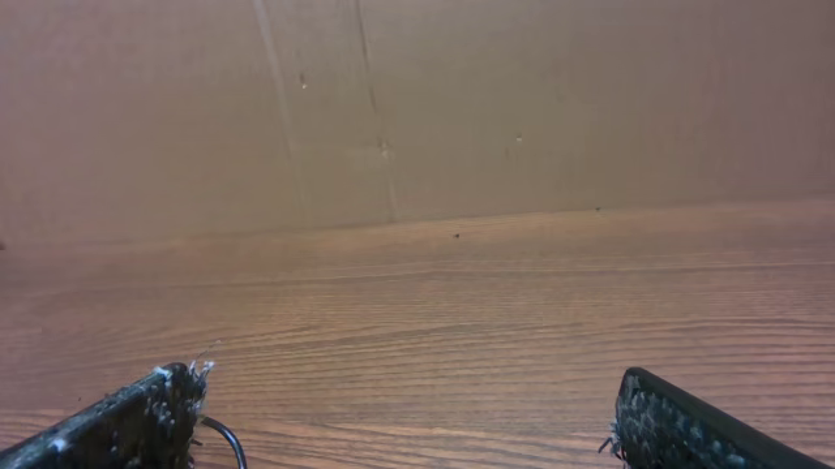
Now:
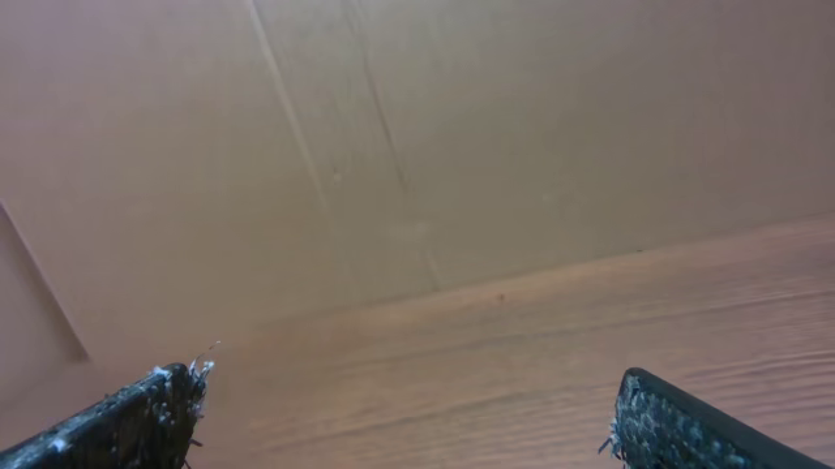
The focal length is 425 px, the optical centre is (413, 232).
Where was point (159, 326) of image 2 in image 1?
[88, 221]
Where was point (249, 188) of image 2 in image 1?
[203, 82]
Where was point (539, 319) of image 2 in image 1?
[491, 260]
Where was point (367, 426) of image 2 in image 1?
[304, 342]
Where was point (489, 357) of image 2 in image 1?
[437, 290]
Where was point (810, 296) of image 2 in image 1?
[744, 268]
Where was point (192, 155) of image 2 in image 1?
[138, 33]
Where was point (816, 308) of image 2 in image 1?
[747, 279]
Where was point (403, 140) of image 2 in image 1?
[380, 55]
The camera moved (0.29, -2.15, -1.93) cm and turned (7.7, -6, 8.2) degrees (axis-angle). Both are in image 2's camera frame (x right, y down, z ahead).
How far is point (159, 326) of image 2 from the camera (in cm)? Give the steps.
Same point in image 1: (88, 221)
Lens distortion: small
Corrected for the turn = (88, 221) rotated by (-7.7, 6, -8.2) degrees = (156, 318)
Shift in y = 318 - 326 = -8 px, too small to triangulate
Depth by eye ≈ 84.5 cm
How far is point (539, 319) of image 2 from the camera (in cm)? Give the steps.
Same point in image 1: (491, 260)
Lens distortion: small
Corrected for the turn = (491, 260) rotated by (-7.7, 6, -8.2) degrees = (547, 304)
Shift in y = 304 - 319 = -15 px
Pixels from centre = 304 - 232 = 72 px
Depth = (focal length * move down - pixels from centre * move ahead) / shift = (425 * (-2.15) - 72 * (-1.93)) / (-15) = (-913.75 - (-138.96)) / (-15) = -774.79 / (-15) = 51.7 cm
